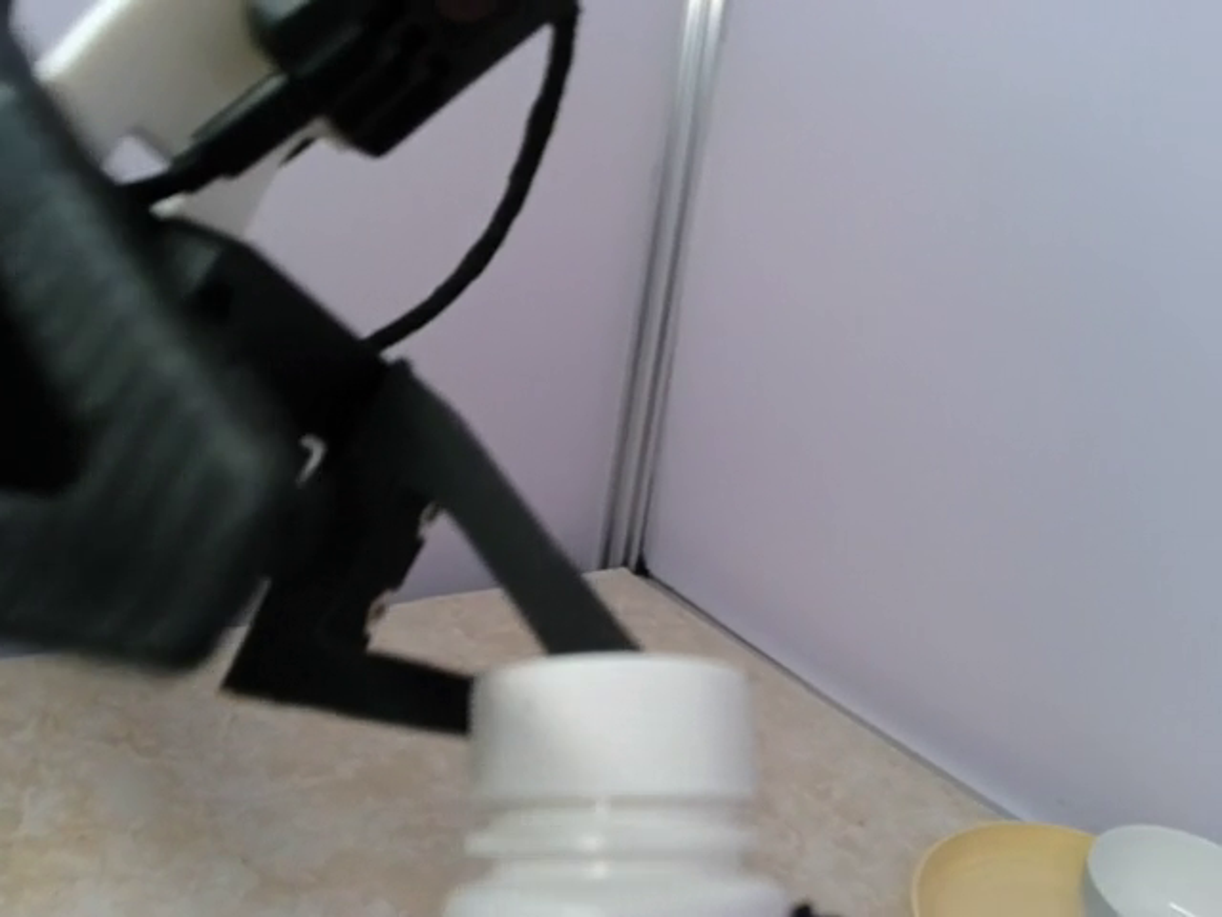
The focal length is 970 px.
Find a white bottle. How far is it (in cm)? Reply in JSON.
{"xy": [613, 759], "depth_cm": 8.1}
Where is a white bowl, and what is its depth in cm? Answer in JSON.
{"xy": [1148, 870], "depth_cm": 48.4}
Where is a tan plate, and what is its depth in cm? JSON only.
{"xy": [1012, 868], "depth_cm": 54.2}
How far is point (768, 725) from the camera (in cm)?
70.0
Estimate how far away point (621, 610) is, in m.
0.853
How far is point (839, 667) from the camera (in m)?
0.779
